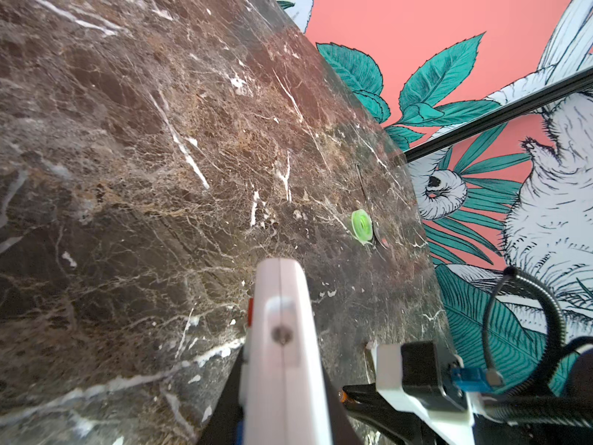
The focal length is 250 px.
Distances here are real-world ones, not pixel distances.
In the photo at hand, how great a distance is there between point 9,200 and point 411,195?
32.63 inches

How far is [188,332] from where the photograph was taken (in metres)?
0.17

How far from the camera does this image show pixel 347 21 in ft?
1.70

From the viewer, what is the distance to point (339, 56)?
0.58m

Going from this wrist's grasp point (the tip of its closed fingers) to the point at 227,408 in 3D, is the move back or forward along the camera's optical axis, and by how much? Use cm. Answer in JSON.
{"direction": "back", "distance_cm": 3.0}

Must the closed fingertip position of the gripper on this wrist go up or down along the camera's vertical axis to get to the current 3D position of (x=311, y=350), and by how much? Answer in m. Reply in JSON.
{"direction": "up", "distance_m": 0.022}

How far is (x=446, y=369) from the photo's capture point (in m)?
0.17

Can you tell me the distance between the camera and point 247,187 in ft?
0.83

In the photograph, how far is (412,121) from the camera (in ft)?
2.62

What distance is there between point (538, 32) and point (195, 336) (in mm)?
879

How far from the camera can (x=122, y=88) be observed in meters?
0.18

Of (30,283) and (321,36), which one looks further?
(321,36)

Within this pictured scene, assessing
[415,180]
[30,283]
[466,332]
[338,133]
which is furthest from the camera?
[415,180]

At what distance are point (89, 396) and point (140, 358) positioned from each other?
27mm

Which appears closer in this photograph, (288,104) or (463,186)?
(288,104)

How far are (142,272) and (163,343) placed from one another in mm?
45

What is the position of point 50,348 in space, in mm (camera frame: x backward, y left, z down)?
(-117, 123, 59)

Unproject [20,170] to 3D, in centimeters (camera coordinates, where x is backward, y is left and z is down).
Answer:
(-12.2, 14.9, -2.6)

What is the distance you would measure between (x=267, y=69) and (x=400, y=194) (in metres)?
0.50

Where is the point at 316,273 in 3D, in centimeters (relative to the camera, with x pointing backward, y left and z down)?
(-30.7, -2.2, 5.8)

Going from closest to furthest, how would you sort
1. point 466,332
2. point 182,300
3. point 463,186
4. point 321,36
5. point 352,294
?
point 182,300, point 352,294, point 321,36, point 466,332, point 463,186

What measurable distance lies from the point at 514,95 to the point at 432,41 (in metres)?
0.35

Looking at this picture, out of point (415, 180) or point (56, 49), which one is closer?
point (56, 49)

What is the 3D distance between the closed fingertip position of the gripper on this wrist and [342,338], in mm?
243

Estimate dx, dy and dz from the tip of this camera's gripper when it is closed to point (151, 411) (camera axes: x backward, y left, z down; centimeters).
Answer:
(-4.9, 7.7, 5.6)

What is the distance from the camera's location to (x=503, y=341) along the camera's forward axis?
694mm

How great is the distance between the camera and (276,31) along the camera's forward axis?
393mm
